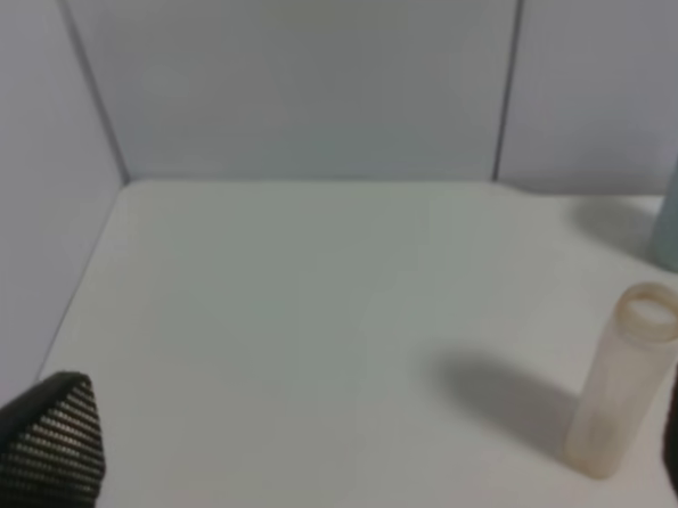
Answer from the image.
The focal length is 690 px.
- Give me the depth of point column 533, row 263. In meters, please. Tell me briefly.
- Depth: 0.699 m.
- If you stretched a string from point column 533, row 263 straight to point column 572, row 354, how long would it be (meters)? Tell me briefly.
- 0.121 m
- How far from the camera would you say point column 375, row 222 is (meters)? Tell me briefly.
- Approximately 0.759 m.
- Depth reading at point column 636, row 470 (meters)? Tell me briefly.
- The depth is 0.518 m.
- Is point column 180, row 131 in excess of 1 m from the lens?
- No
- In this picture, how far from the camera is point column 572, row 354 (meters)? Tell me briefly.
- 0.605 m.
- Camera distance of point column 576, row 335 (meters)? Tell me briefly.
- It's roughly 0.623 m from the lens.
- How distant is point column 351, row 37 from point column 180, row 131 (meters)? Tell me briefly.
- Around 0.229 m, point to point.
